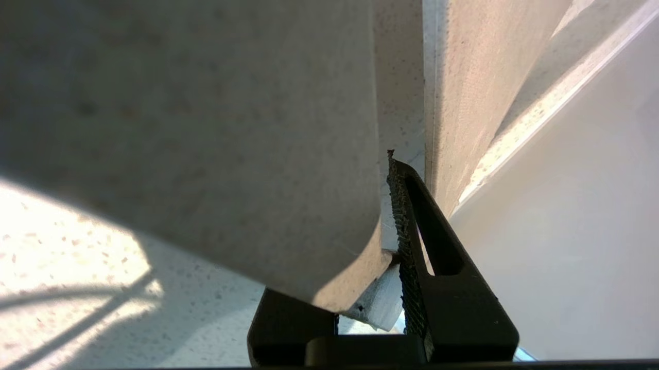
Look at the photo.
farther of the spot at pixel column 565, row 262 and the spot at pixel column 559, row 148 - The spot at pixel column 559, row 148.
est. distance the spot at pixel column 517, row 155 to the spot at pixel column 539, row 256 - 7 centimetres.
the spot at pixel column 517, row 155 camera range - 21 centimetres.
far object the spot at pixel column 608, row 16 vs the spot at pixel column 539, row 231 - The spot at pixel column 608, row 16.
